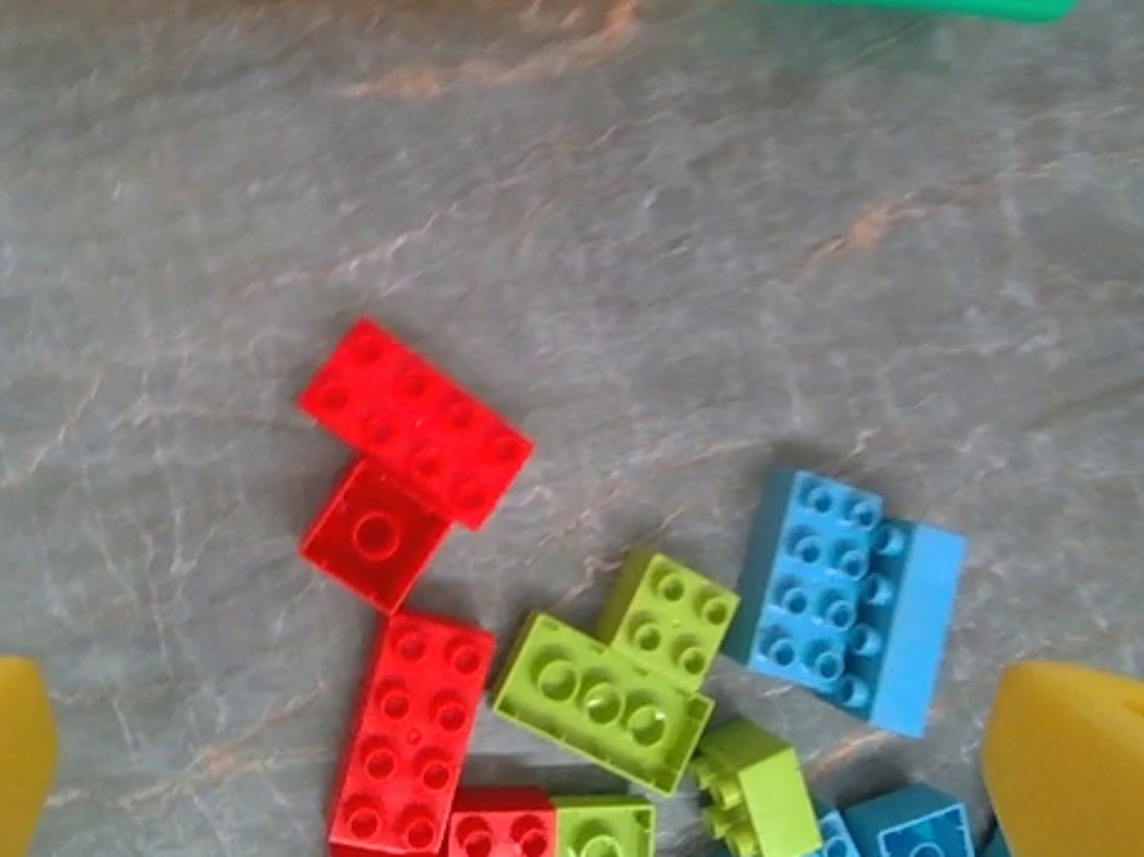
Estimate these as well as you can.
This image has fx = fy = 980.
Taking x to grow rightward, would the offset dx = x_centre - x_object for the red lego at (375, 392) be positive or negative?
=> positive
Listing them left to right as the camera sees them, which should I name first, the blue lego at (801, 584) or the red lego at (375, 392)?
=> the red lego
